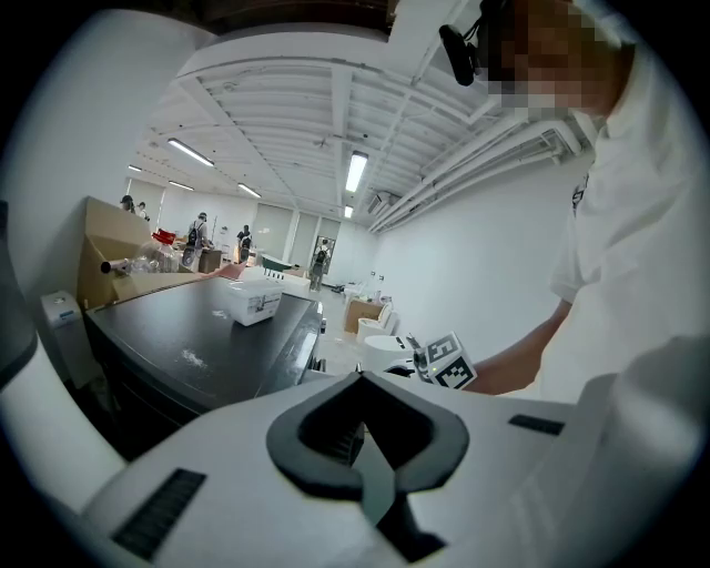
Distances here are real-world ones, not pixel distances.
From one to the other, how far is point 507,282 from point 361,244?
11.858ft

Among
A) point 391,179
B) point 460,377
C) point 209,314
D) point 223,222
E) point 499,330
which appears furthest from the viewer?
point 223,222

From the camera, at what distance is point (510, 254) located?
1045mm

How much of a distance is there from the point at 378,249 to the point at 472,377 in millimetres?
4416

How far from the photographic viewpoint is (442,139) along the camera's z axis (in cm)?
133.0

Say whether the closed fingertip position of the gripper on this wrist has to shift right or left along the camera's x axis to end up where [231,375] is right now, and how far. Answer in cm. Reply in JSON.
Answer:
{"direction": "left", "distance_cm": 21.2}

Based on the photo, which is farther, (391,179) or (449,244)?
(391,179)

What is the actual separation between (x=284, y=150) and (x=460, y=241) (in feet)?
10.232

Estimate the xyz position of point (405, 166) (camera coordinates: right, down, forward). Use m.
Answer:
(0.709, -1.735, 2.084)

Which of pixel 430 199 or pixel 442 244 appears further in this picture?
pixel 430 199

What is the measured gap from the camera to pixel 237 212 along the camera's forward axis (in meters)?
4.011

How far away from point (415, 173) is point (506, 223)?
162.7 cm

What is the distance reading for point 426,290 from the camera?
222.7 centimetres

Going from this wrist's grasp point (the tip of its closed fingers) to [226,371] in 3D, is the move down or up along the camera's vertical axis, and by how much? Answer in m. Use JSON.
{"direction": "down", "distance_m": 0.089}

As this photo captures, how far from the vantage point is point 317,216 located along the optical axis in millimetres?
4244

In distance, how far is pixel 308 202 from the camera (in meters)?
4.127

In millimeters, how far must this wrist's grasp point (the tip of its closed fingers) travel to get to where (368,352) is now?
2038

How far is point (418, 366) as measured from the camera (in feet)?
0.909

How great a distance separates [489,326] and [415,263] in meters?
1.735

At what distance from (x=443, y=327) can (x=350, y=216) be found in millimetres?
3457

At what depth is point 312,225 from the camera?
4.263 metres

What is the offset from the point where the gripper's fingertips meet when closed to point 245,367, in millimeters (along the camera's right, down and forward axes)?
(-203, 91, 135)

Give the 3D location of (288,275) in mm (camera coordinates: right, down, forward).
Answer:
(-1434, -214, 3387)

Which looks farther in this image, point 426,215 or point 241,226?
point 241,226

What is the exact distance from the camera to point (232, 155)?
2.454 meters

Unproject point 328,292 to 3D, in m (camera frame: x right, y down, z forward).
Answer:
(-0.770, 0.183, 4.573)

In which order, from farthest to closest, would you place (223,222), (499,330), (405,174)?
1. (223,222)
2. (405,174)
3. (499,330)
